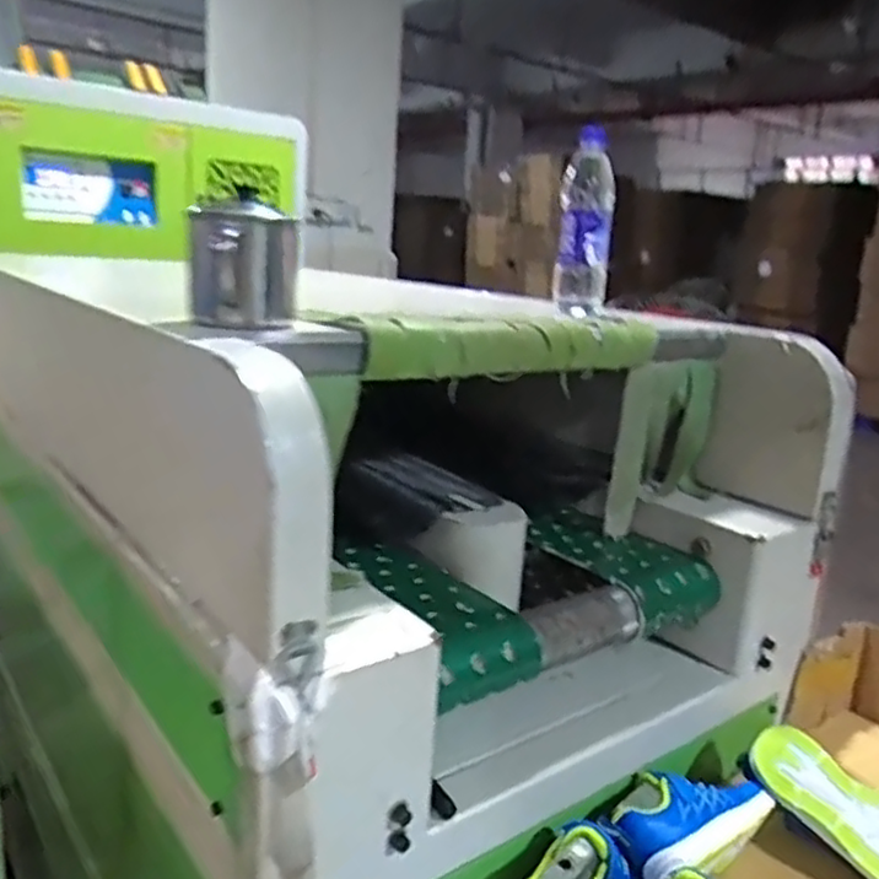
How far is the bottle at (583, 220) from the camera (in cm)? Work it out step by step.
Edges: (593, 124), (579, 314)
True span: about 24.7 cm
Span in pixels = sqrt((593 - 579)^2 + (314 - 124)^2) = 191 px
Focal length: about 800 px
Depth = focal length * true span / span in pixels = 800 * 24.7 / 191 = 103.5 cm
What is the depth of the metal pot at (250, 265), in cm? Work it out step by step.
Edges: (244, 185), (244, 329)
True span: about 11.5 cm
Span in pixels = 329 - 185 = 144 px
Depth = focal length * true span / span in pixels = 800 * 11.5 / 144 = 63.9 cm
